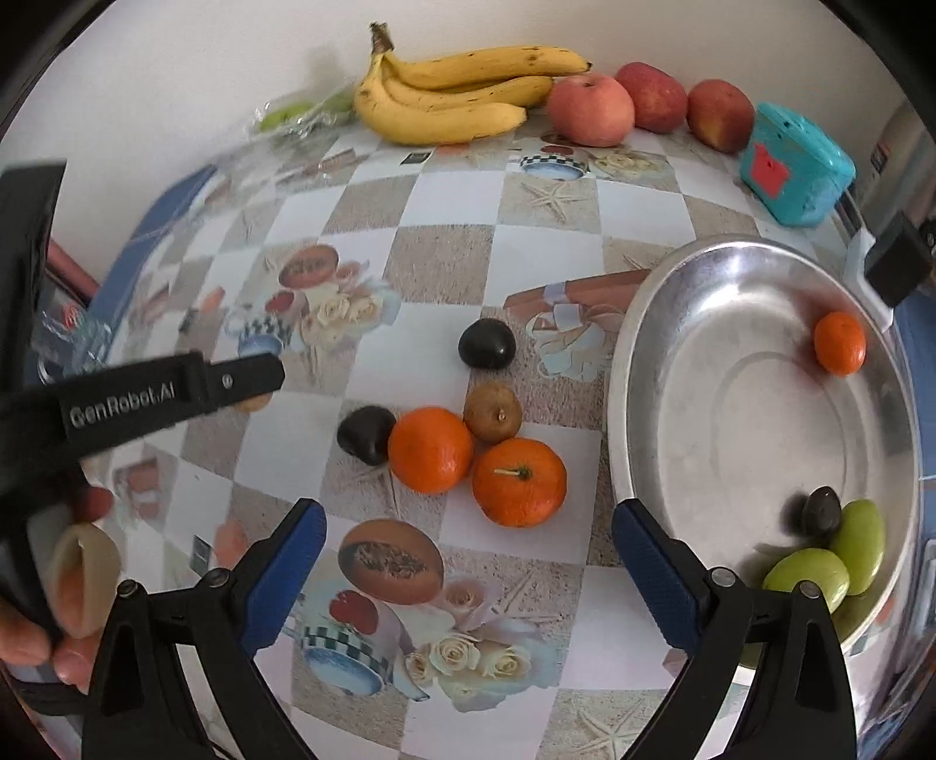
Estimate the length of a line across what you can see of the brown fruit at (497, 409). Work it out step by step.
Physical size ≈ 2.4 cm
Endpoints: (465, 422), (519, 401)
Size in the image = √((519 − 465)² + (422 − 401)²) = 58 px
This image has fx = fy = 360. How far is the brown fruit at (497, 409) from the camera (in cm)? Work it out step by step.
Distance from the camera = focal length × physical size / size in the image = 360 × 2.4 / 58 = 14.9 cm
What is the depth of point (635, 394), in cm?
14.0
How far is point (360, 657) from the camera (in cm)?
13.7
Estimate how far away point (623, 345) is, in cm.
13.5
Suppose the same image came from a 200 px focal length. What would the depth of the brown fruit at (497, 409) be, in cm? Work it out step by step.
Distance from the camera = focal length × physical size / size in the image = 200 × 2.4 / 58 = 8.3 cm
